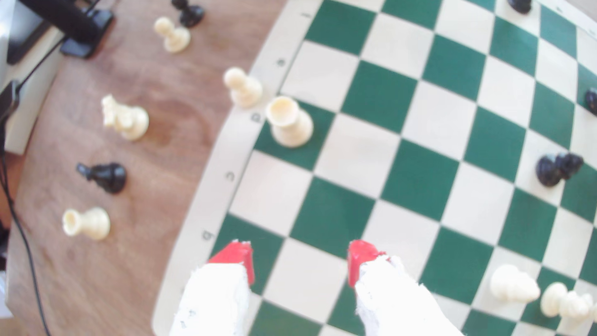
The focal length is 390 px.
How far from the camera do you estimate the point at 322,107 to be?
0.21 m

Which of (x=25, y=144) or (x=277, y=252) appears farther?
(x=25, y=144)

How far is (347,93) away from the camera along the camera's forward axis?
0.21 meters

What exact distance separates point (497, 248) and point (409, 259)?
53 millimetres

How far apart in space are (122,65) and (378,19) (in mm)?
180

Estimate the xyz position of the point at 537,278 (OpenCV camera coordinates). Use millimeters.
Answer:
(134, 61, 184)

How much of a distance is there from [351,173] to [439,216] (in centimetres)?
5.3

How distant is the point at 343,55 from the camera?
216mm

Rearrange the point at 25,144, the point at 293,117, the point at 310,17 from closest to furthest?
the point at 293,117, the point at 310,17, the point at 25,144

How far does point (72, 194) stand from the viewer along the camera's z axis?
22.2cm

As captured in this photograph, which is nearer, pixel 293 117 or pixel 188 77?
pixel 293 117

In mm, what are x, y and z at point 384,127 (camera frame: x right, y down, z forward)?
(39, -27, 207)

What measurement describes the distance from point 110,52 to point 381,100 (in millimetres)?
200

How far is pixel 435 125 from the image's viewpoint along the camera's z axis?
0.20m

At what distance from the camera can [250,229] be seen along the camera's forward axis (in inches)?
8.10

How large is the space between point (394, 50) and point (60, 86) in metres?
0.26

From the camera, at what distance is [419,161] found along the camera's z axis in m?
0.20

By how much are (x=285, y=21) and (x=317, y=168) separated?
0.10 meters

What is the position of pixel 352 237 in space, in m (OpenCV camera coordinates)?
(0.020, 0.033, 0.200)

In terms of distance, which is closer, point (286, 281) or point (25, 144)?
point (286, 281)

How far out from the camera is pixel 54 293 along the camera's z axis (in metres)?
0.21

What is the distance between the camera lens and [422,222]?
19.7 cm

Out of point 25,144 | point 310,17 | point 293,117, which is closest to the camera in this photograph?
point 293,117
